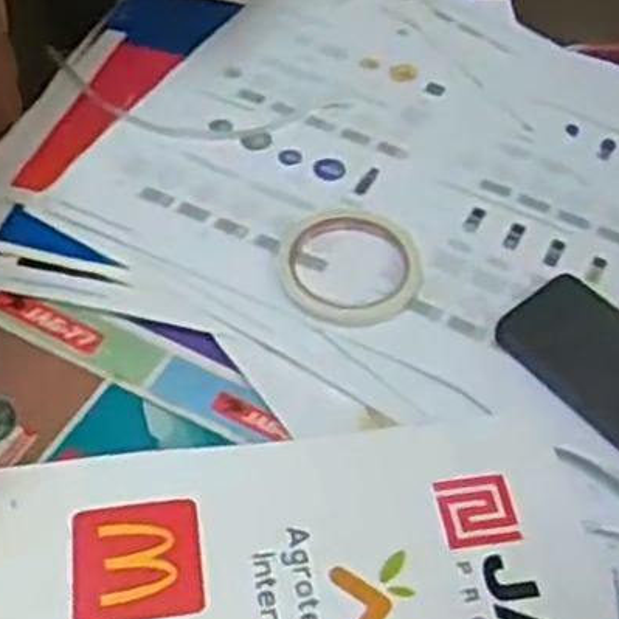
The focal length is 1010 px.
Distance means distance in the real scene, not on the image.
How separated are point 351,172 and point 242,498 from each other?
0.954ft

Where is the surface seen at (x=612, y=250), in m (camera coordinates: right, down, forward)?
(0.215, -0.042, 0.705)

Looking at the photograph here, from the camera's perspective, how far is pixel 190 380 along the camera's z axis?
637 millimetres

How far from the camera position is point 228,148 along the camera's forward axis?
0.758 meters

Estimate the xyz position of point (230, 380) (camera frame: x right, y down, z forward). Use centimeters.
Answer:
(-4.9, 4.4, 63.7)

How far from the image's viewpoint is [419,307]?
667 millimetres

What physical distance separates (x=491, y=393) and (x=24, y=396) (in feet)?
0.942

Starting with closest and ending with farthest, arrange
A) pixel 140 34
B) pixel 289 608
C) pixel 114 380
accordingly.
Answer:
pixel 289 608, pixel 114 380, pixel 140 34

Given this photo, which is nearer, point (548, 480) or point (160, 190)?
point (548, 480)

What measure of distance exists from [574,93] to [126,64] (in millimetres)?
369

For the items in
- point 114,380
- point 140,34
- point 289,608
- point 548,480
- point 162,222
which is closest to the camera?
point 289,608

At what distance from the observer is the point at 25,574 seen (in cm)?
50.9

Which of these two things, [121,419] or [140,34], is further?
[140,34]

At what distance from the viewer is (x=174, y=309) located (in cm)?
66.6

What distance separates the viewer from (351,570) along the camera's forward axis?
52.0 cm

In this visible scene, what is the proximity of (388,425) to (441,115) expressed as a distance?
0.291m

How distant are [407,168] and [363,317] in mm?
151

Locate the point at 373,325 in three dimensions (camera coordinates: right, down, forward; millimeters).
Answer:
(42, 9, 656)

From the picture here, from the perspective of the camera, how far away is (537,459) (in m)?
0.586

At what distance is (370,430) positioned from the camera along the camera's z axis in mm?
617

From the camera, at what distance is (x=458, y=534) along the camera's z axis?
1.765 feet

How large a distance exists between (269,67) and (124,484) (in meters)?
0.402
